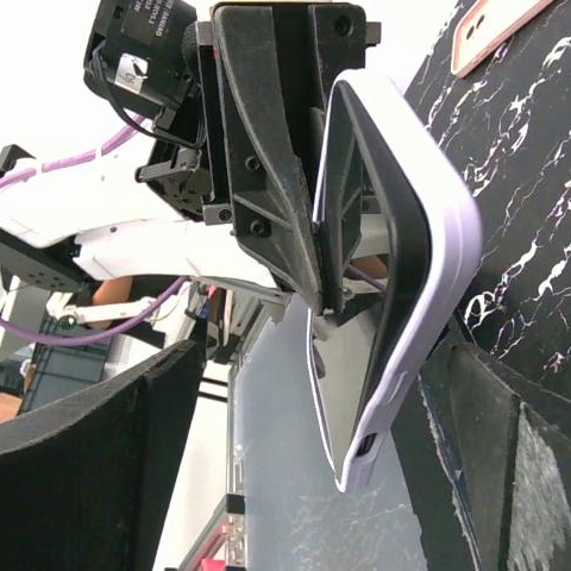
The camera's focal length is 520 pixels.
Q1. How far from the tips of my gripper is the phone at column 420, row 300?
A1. 0.046 meters

